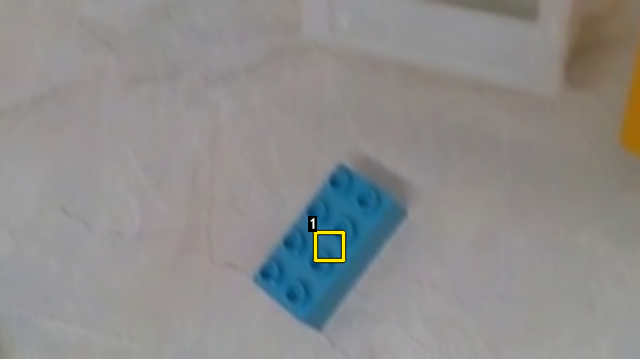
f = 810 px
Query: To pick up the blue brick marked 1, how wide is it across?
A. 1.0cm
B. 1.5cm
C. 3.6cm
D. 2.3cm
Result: C
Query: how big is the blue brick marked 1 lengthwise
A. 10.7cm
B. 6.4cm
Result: B
